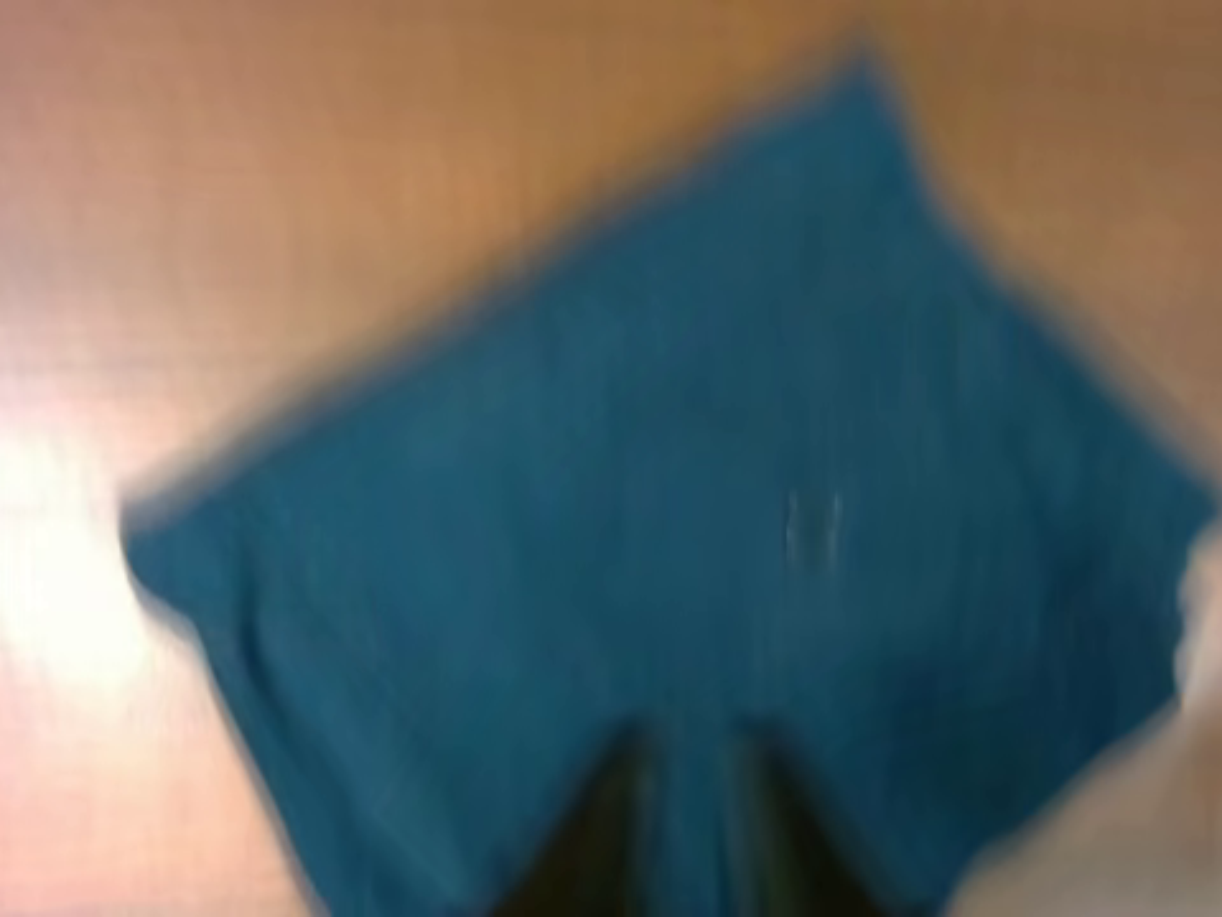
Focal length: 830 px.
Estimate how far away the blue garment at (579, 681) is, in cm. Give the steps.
Real size ≈ 32.1 cm
Opposite edges: (301, 858), (1082, 364)
Size in pixels = √((1082 - 301)² + (858 - 364)²) = 924 px
Distance from the camera = focal length × real size / size in pixels = 830 × 32.1 / 924 = 28.8 cm
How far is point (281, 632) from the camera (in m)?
0.26
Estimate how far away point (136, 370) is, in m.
0.27
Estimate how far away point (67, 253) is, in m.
0.27
